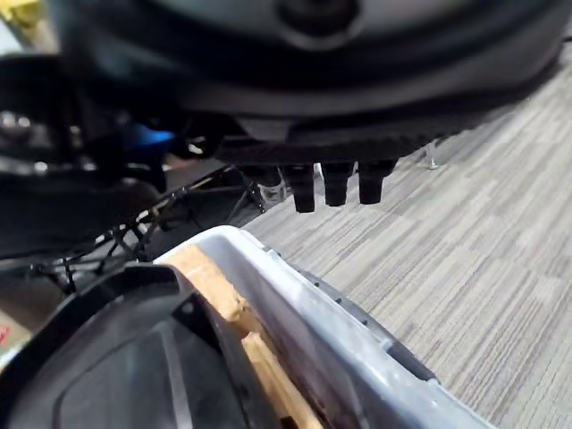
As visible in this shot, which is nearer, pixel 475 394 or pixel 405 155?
pixel 405 155

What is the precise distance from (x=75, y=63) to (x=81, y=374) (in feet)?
0.60

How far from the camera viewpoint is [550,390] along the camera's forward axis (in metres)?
0.58

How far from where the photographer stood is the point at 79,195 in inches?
2.60

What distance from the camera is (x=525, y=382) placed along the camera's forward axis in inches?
24.04

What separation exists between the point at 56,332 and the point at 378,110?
25.5cm

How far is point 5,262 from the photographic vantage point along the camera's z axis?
8.7cm

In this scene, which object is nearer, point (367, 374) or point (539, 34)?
point (539, 34)

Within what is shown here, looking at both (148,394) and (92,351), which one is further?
(92,351)

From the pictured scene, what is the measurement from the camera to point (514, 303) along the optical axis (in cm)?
75.9

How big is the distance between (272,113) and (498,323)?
3.065 ft

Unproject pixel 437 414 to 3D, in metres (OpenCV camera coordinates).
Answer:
(0.062, 0.083, 0.113)

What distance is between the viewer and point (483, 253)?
0.88 meters

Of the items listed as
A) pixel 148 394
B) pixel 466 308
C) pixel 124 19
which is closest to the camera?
pixel 124 19

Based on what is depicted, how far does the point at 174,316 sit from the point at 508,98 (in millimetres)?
166

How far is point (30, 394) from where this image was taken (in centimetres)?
16.5

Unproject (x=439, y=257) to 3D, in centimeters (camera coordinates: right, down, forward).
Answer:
(49.4, 13.0, 90.2)

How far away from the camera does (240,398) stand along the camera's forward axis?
107mm

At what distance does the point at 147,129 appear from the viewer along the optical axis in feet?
0.20

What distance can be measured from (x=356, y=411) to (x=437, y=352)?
723 millimetres

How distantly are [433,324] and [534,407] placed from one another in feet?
0.87

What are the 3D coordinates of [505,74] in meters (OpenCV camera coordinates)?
(0.046, -0.031, 0.057)

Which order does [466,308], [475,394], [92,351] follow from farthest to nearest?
1. [466,308]
2. [475,394]
3. [92,351]
